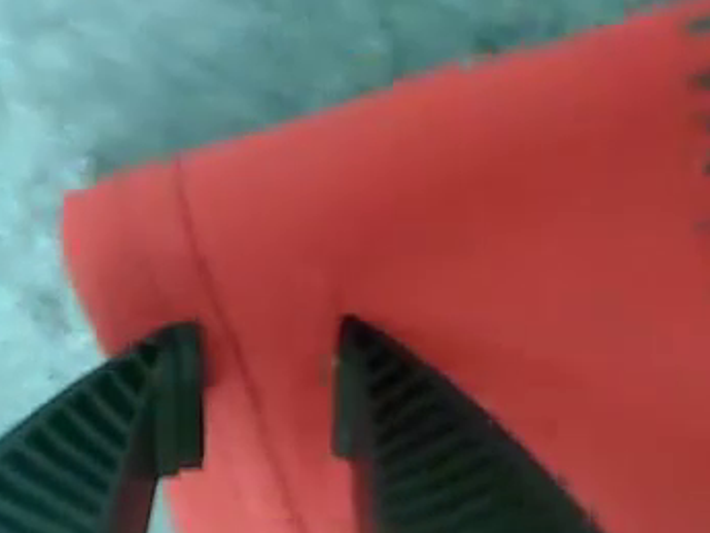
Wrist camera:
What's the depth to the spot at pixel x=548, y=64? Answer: 117 millimeters
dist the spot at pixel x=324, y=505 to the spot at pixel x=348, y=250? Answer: 35 millimeters
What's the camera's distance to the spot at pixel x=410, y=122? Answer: 118 millimeters
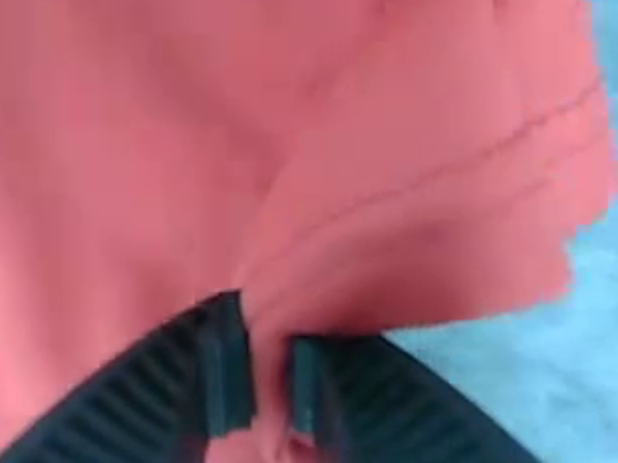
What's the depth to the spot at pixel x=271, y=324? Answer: 133 millimeters
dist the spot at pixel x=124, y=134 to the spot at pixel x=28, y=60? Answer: 20 millimeters
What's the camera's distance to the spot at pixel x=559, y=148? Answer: 145 millimeters
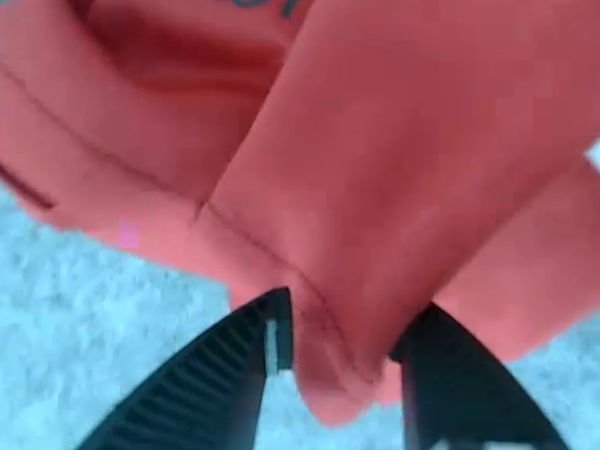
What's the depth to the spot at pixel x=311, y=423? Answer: 189 millimeters
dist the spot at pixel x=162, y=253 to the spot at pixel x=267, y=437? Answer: 80 millimeters
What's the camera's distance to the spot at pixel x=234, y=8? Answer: 134 millimeters
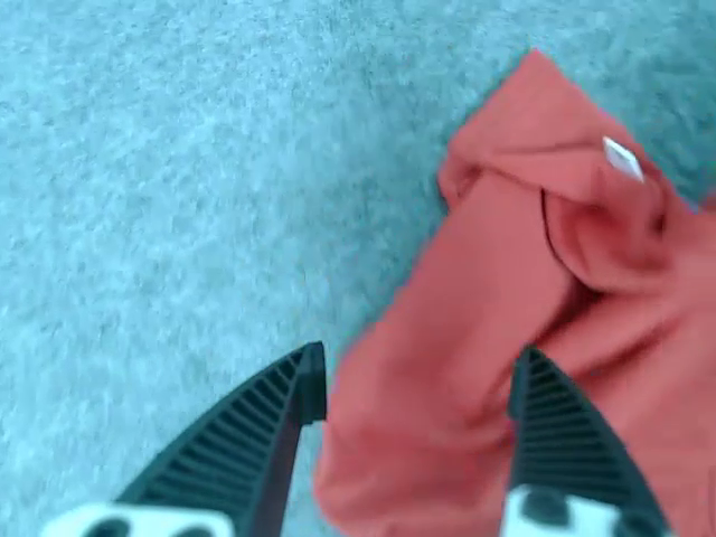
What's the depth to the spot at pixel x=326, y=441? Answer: 225 millimeters
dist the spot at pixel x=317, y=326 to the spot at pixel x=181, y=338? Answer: 69 millimeters
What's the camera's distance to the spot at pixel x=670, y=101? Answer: 257 millimeters
